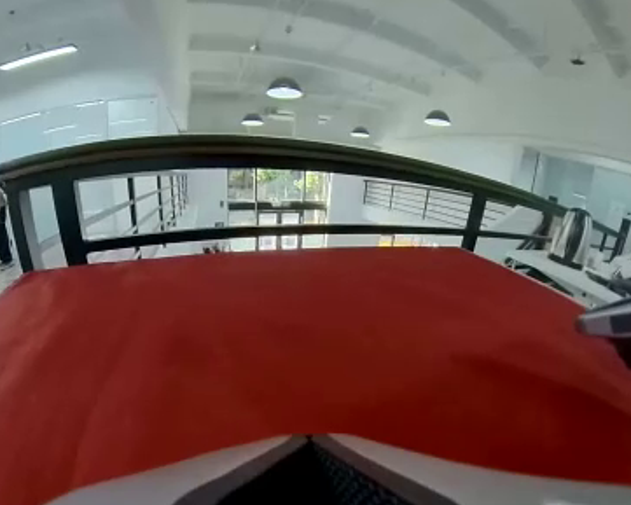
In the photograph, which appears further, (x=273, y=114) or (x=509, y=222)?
(x=273, y=114)

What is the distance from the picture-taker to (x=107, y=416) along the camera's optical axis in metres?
0.16

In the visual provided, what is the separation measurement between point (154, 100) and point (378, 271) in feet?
17.67

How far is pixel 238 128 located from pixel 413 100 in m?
4.67

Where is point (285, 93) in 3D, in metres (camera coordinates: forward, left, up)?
(3.785, 0.415, 2.401)

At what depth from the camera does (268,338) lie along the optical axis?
30.1 centimetres

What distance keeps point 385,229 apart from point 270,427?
33.36 inches

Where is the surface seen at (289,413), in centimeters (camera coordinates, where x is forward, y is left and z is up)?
(19.6, 2.1, -13.5)

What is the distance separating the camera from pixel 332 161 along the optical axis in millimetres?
737

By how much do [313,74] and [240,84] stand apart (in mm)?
1780

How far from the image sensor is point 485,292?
0.50 meters

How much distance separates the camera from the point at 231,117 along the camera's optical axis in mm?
6712

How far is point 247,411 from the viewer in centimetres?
19.3

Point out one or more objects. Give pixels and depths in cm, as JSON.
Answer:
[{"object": "tablecloth", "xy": [259, 345], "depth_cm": 28.5}]

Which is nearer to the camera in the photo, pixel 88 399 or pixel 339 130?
pixel 88 399

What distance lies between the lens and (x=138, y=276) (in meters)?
0.44

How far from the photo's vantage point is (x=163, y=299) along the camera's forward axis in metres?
0.37

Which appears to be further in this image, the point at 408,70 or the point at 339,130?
the point at 339,130
